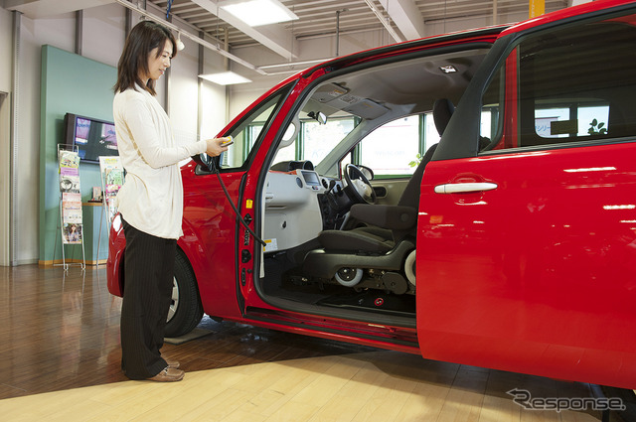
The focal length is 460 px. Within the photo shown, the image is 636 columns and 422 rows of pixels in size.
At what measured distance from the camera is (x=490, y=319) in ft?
5.10

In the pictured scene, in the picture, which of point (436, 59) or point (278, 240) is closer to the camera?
point (436, 59)

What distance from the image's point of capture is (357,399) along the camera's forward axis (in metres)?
1.89

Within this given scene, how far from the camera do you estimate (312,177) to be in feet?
10.8

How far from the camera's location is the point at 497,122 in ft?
5.49

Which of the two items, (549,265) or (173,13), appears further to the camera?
(173,13)

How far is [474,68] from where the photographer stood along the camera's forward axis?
246 cm

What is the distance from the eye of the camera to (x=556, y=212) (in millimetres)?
1437

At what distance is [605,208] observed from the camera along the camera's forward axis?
4.47 ft

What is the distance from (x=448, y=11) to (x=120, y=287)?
761 centimetres

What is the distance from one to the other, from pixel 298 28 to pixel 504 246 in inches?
343

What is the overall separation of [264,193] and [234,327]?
110 cm

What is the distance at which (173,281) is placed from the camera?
2.32m

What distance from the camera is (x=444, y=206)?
1.63 metres

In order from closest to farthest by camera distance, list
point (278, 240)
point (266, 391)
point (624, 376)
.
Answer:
point (624, 376) < point (266, 391) < point (278, 240)

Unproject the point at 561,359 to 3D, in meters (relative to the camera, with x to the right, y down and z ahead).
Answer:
(0.78, 0.48, 1.47)

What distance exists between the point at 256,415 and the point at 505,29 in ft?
5.72

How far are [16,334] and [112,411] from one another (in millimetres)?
1478

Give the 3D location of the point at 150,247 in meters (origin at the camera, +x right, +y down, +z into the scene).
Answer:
(-0.74, 0.16, 2.01)

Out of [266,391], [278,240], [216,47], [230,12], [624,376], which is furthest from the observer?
[216,47]

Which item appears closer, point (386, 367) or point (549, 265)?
point (549, 265)

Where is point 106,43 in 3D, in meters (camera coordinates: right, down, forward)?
(-3.49, -2.78, 7.56)

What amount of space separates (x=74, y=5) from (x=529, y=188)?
662 centimetres
